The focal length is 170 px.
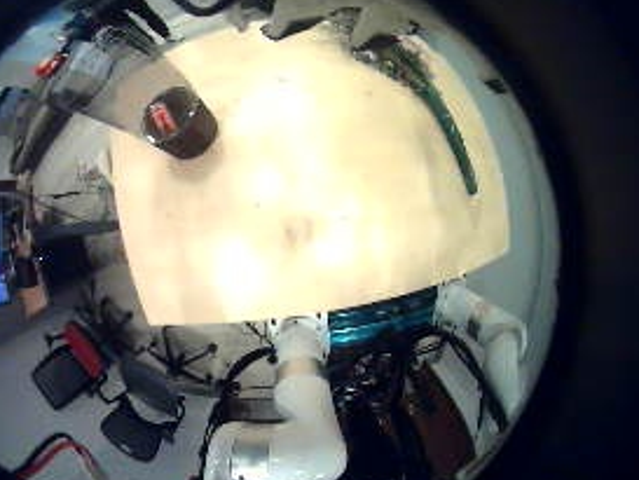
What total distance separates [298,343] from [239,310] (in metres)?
0.141

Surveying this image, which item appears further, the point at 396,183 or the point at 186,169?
the point at 396,183

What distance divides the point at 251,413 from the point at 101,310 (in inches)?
69.71

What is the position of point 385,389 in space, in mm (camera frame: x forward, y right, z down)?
(492, 279, 485)

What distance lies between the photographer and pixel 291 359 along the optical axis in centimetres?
28.1

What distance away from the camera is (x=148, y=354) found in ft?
2.834

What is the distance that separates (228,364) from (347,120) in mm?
1675

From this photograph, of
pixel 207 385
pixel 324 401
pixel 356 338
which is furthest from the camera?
pixel 207 385

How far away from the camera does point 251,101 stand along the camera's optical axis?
0.940ft

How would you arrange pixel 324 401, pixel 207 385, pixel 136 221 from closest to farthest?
pixel 324 401
pixel 136 221
pixel 207 385

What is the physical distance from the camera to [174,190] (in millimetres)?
265

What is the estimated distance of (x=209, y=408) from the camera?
34.60 inches

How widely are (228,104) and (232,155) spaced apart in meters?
0.123

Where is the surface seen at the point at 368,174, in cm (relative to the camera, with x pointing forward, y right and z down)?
(34.4, 9.9, -12.4)

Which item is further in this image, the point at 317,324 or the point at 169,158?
the point at 317,324

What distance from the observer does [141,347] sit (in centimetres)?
83.3

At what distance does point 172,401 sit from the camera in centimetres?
51.8

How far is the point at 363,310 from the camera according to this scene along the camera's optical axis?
43.5 cm

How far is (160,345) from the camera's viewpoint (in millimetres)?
917

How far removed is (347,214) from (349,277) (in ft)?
0.393

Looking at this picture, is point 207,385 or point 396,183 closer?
point 396,183

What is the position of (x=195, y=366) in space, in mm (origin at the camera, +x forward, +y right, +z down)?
(1027, -997, 1148)

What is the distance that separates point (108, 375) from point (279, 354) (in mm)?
1725
